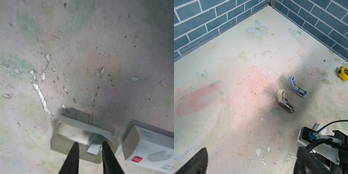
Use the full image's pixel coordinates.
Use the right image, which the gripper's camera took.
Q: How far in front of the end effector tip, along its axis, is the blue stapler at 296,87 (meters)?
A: about 0.309 meters
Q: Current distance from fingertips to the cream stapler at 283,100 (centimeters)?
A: about 30.3 centimeters
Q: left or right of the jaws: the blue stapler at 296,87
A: right
